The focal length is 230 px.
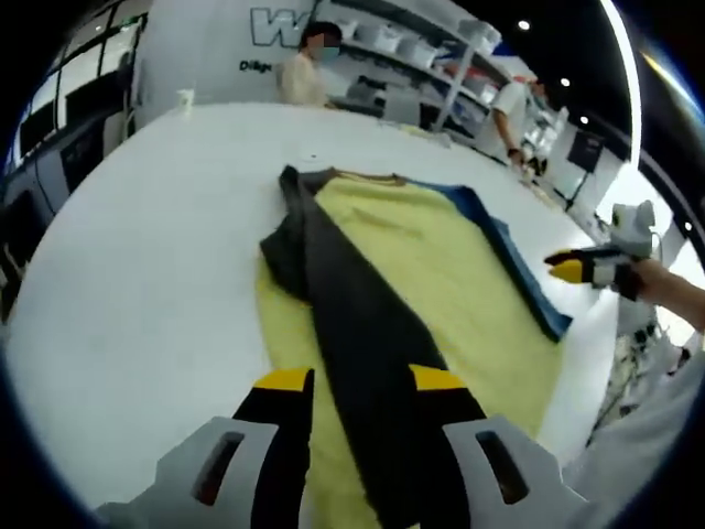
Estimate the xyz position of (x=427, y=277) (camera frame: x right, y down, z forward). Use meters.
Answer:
(0.073, 0.013, 0.238)

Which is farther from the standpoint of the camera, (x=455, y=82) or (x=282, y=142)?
(x=455, y=82)

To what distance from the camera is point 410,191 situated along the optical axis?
346 mm

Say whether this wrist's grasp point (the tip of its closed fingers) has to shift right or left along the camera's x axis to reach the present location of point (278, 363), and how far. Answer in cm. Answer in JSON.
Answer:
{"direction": "left", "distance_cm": 5.0}

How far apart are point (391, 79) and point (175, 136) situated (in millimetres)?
2748

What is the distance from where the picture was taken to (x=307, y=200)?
21.5cm

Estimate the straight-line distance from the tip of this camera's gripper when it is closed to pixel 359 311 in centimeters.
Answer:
4.0

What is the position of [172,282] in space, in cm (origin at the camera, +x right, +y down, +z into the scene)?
(-15.6, 1.5, 15.1)

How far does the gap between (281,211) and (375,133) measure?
53.1cm

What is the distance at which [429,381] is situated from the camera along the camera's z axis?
0.285 ft

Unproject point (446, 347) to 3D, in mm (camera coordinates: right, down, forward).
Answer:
(76, 71, 182)

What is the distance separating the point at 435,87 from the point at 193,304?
334.4 cm

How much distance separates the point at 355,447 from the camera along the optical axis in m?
0.110

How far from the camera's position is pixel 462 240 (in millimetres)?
314

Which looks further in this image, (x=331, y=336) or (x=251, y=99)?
(x=251, y=99)

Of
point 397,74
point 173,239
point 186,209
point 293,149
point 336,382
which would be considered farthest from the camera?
point 397,74

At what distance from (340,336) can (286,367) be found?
4.2 cm

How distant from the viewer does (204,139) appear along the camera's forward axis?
1.155ft

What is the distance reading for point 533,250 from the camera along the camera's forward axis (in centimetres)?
40.9

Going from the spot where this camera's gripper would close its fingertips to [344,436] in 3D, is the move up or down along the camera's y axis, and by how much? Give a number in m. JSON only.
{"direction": "down", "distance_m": 0.055}

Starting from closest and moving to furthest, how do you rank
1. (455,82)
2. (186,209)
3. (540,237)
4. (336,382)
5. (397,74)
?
(336,382)
(186,209)
(540,237)
(455,82)
(397,74)

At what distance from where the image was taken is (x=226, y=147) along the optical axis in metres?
0.340

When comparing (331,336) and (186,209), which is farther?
(186,209)

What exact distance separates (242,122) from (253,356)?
569 mm

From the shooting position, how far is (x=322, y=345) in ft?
0.498

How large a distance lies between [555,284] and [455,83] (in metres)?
2.471

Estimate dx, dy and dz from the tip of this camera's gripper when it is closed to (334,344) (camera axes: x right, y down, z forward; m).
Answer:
(-0.013, 0.002, 0.025)
